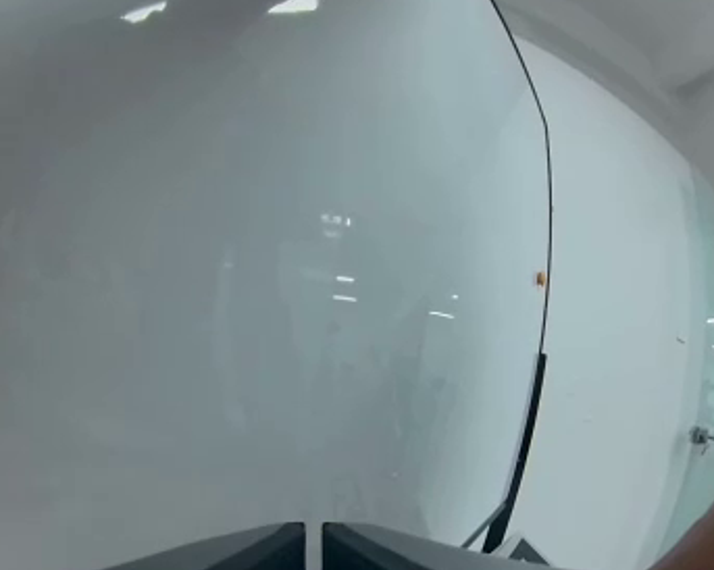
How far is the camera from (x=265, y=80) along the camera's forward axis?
0.130m

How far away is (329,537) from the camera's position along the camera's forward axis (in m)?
0.076

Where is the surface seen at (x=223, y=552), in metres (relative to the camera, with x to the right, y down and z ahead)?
(-0.036, 0.071, 0.059)

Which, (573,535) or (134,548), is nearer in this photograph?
(134,548)

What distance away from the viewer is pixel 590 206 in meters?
0.888

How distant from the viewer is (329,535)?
3.02 inches

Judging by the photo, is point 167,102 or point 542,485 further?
point 542,485

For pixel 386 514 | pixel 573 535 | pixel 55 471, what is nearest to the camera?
pixel 55 471

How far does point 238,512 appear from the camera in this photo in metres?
0.107

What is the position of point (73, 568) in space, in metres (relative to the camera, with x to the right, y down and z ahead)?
(-0.100, 0.093, 0.053)

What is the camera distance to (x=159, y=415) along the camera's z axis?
0.090 meters

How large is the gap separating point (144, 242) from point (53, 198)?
0.103 ft

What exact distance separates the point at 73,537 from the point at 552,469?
100.1cm

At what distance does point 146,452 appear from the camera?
0.275 ft

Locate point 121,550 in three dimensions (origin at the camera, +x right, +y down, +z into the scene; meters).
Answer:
(-0.087, 0.093, 0.068)

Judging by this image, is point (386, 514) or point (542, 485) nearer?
point (386, 514)

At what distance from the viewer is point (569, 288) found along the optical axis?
80.8cm

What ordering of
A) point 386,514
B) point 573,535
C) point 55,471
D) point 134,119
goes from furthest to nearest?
point 573,535
point 386,514
point 134,119
point 55,471

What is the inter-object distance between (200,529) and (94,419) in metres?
0.066

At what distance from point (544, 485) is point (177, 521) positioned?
37.60 inches

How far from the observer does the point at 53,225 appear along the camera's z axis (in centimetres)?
6.9

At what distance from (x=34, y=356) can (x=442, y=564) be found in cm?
12.8

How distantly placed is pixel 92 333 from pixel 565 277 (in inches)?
38.64
